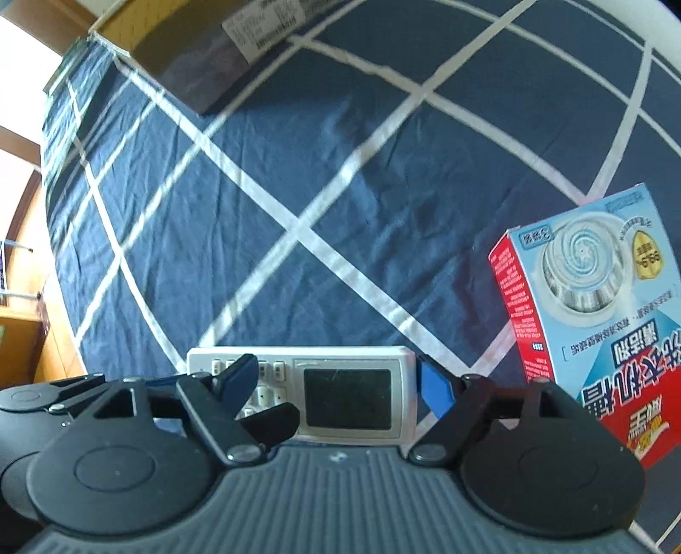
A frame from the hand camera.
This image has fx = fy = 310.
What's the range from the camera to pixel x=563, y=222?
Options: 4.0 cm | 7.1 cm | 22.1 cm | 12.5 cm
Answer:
12.5 cm
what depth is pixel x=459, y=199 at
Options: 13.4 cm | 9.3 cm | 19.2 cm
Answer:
19.2 cm
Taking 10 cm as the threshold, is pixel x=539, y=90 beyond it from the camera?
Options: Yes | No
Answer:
Yes
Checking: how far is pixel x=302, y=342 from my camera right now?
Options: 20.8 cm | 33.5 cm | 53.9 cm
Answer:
20.8 cm
